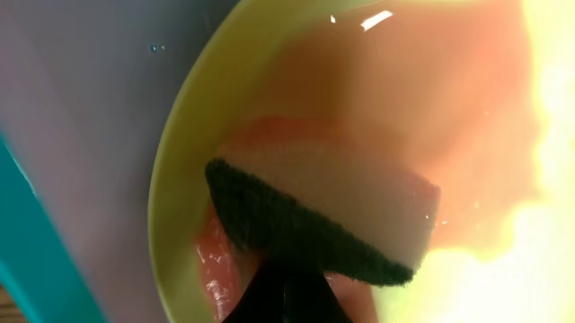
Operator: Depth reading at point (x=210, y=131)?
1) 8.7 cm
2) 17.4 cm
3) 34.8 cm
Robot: 1)
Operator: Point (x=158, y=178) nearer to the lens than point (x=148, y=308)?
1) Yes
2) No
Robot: 1)
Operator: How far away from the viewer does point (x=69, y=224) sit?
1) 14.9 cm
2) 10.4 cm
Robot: 2)
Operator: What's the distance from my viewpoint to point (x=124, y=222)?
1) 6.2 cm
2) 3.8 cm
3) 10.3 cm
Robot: 3)
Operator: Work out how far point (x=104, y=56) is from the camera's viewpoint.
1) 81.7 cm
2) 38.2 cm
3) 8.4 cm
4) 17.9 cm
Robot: 3)
